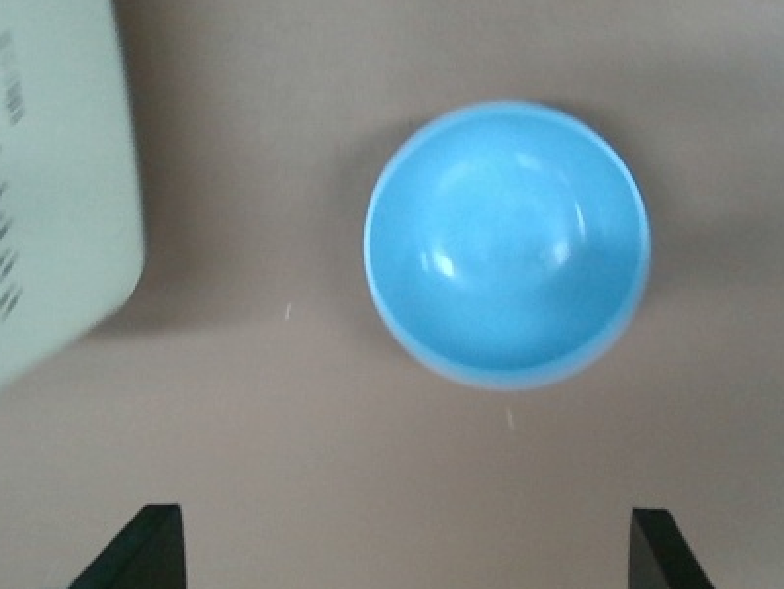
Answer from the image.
Not the length, the width: how wide is the blue bowl in mm? Just the number.
139

Checking: how far is the blue bowl from my camera right now in mm? Just the number.
392

